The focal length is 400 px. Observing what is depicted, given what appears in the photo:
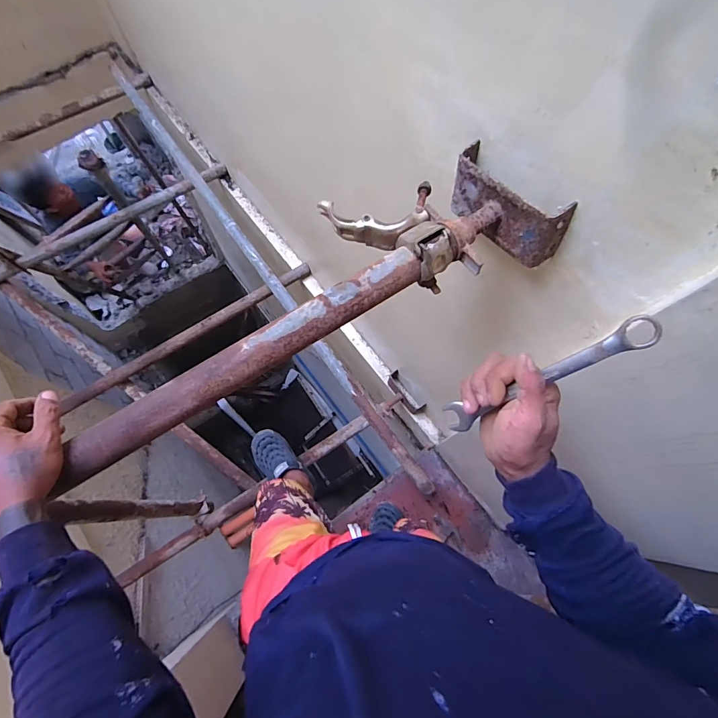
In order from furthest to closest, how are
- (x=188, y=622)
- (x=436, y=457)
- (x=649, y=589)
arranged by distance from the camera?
(x=188, y=622)
(x=436, y=457)
(x=649, y=589)

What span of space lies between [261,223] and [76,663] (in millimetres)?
1714

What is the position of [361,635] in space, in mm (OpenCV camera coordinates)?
(1, 216, 300)

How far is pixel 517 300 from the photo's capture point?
691 mm

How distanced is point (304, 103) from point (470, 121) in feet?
1.781

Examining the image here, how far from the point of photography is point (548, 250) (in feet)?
1.782

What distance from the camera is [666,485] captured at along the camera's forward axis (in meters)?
0.564

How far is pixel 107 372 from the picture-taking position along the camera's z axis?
150.3cm

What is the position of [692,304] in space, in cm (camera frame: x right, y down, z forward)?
(31.6, -5.1, 39.1)

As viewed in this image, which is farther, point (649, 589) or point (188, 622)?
point (188, 622)

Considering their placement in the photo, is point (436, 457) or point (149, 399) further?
point (436, 457)

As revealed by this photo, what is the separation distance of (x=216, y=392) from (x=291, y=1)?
729mm

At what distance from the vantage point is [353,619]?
31.9cm

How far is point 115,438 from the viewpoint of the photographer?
16.43 inches

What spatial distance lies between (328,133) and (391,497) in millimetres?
1180

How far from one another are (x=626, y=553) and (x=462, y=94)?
0.561m

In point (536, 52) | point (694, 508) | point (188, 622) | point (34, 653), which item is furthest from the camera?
point (188, 622)

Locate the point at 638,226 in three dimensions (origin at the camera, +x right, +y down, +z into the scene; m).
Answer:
(0.301, -0.142, 0.446)

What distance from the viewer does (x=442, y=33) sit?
1.654ft

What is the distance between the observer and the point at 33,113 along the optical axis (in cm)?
207.3

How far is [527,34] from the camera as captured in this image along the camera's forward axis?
16.74 inches

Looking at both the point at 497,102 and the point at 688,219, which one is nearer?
the point at 688,219

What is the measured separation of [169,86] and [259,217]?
2.482 ft
